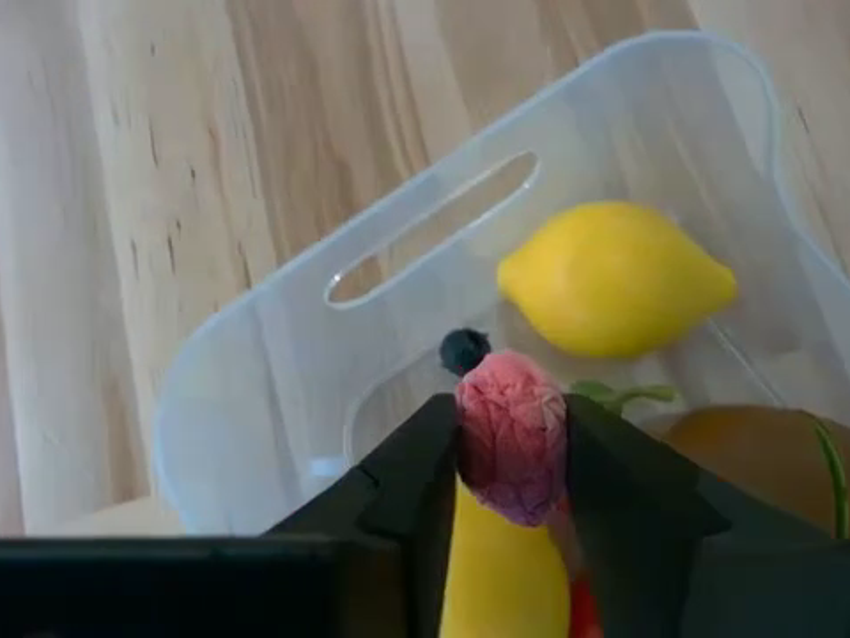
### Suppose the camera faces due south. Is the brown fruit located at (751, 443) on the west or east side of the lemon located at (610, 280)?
west

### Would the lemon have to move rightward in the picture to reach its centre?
no

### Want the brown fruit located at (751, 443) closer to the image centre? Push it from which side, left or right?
right

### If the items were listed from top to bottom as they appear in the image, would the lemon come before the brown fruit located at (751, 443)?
yes

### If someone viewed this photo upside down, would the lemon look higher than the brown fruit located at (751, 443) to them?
no

